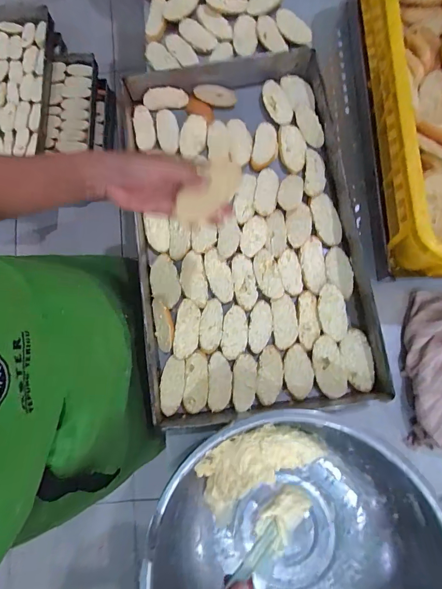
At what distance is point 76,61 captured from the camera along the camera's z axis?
3.485ft

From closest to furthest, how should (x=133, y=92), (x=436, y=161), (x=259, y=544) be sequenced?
(x=259, y=544) → (x=436, y=161) → (x=133, y=92)

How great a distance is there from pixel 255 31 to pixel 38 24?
0.84m

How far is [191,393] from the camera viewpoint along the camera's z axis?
57.6 centimetres

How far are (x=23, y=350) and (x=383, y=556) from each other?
0.58 meters

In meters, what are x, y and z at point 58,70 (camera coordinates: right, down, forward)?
(-0.534, -0.743, 1.063)

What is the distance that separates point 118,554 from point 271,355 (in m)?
0.98

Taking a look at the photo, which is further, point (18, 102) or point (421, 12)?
point (18, 102)

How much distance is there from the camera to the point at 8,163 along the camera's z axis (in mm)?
328

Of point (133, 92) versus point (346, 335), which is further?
point (133, 92)

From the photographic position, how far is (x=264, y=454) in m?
0.54

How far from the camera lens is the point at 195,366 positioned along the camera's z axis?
583mm

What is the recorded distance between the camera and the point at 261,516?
0.41m

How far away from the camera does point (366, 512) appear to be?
1.824ft

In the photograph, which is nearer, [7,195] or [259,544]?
[7,195]

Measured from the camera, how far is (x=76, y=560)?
1.14 meters

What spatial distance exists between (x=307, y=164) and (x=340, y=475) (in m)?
0.52

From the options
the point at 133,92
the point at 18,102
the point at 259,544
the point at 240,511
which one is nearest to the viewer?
the point at 259,544

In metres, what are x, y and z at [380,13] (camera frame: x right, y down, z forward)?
(0.269, -0.479, 0.553)

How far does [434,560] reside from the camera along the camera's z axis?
19.27 inches

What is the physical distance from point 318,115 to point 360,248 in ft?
0.86

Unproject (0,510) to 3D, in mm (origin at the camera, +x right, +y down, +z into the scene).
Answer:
(-122, 118, 197)

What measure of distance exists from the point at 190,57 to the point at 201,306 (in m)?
0.51
